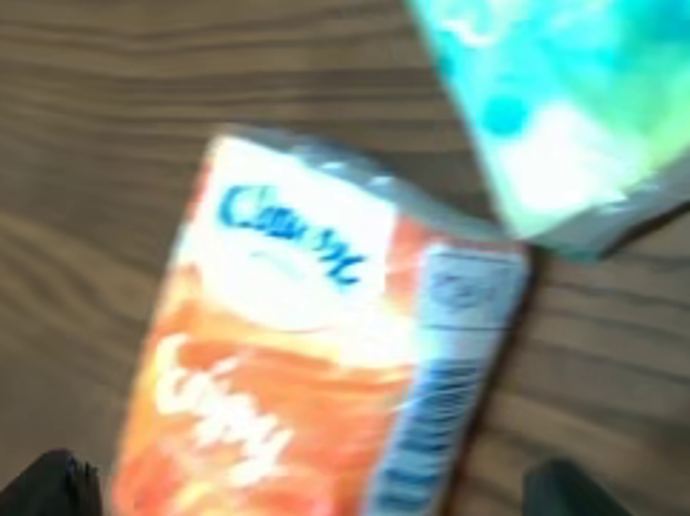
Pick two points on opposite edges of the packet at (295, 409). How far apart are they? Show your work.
True size ~ 5.4 cm
Opposite edges: (144, 356), (450, 465)
Size in pixels = sqrt((450 - 144)**2 + (465 - 356)**2) = 325 px
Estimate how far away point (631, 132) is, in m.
0.116
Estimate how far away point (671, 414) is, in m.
0.134
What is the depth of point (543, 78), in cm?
12.4
